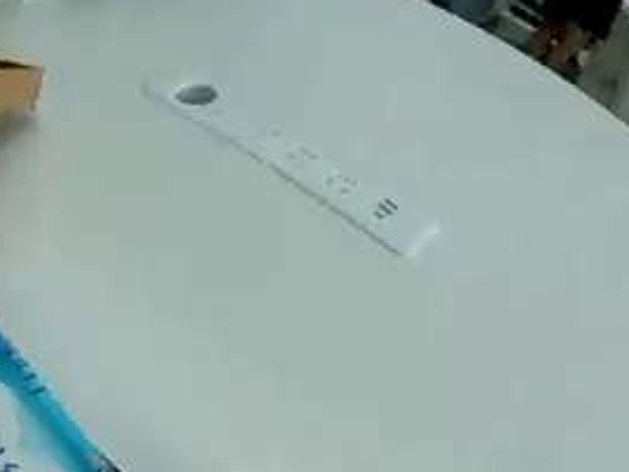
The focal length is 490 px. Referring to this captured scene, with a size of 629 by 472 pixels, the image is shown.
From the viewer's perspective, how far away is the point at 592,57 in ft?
7.542

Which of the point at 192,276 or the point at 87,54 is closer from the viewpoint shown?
the point at 192,276

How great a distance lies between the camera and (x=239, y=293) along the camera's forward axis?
31.1 centimetres

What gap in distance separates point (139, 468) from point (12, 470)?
2.70 inches

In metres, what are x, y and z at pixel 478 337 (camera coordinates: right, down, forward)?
(0.118, 0.068, 0.331)

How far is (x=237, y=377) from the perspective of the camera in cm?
27.1

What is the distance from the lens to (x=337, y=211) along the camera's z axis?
384 millimetres

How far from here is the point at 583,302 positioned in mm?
384

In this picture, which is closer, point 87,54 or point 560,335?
point 560,335

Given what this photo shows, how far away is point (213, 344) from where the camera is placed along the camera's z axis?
281 millimetres

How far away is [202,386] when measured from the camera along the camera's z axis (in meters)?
0.262

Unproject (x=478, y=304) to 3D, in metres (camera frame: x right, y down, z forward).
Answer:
(0.123, 0.048, 0.352)

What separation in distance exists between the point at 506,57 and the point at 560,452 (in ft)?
2.132

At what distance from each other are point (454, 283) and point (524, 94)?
1.397 feet

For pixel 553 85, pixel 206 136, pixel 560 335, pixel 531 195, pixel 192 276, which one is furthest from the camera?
pixel 553 85

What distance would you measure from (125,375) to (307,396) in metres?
0.106

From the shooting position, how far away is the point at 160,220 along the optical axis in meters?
0.339
